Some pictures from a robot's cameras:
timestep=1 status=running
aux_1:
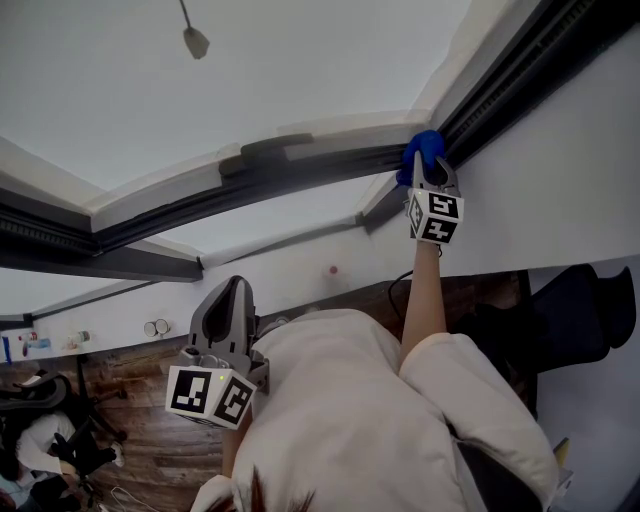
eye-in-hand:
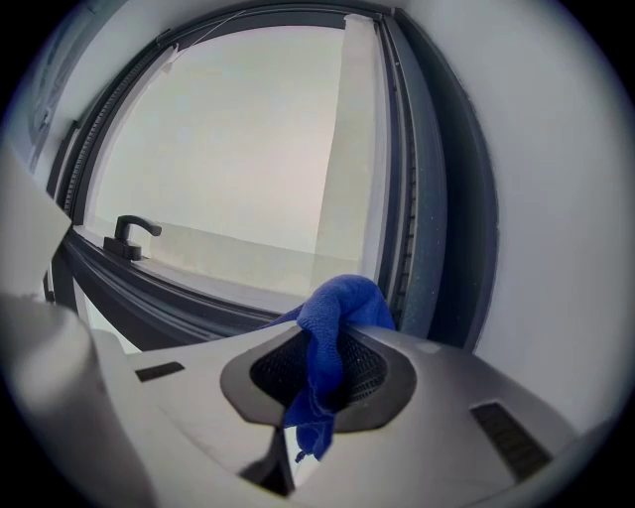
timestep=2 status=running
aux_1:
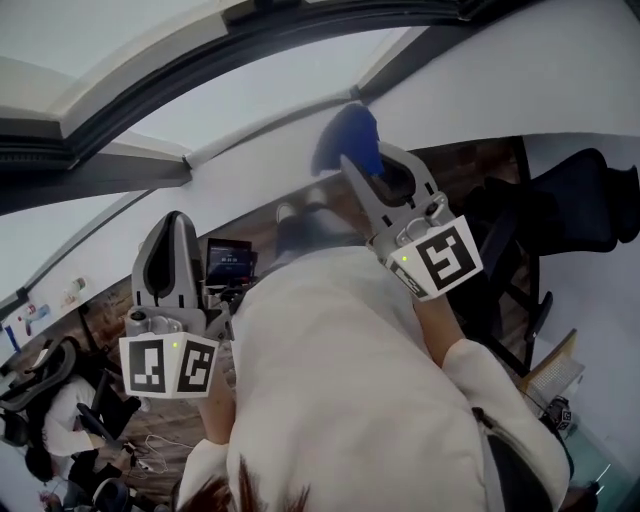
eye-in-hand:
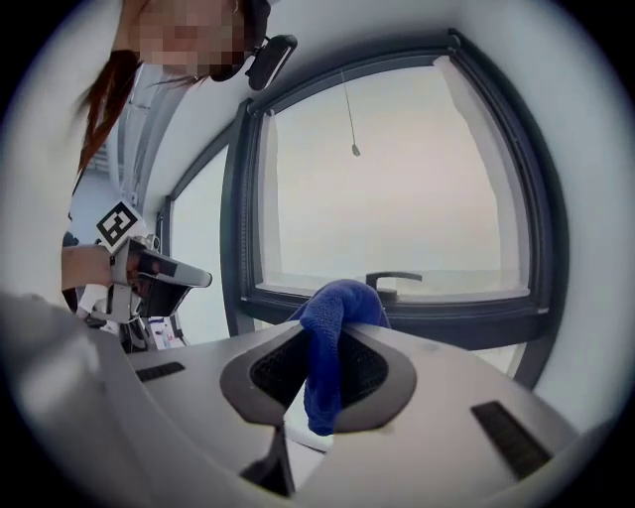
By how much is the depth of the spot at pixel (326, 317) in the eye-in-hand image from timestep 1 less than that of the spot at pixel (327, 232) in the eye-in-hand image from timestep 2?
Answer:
13.8in
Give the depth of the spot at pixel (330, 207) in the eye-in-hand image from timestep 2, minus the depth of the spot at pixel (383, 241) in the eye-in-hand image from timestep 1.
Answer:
11.1in
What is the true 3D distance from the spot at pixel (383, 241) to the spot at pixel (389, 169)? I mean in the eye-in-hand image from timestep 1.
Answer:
2.9in
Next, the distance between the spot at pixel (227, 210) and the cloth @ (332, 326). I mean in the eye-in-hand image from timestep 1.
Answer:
7.2in
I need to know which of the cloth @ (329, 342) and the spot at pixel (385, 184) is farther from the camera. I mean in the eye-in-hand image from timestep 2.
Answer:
The spot at pixel (385, 184)
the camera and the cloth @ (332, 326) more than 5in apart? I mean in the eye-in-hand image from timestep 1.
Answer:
No
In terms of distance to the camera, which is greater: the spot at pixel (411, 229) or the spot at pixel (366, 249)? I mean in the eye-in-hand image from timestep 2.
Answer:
The spot at pixel (366, 249)
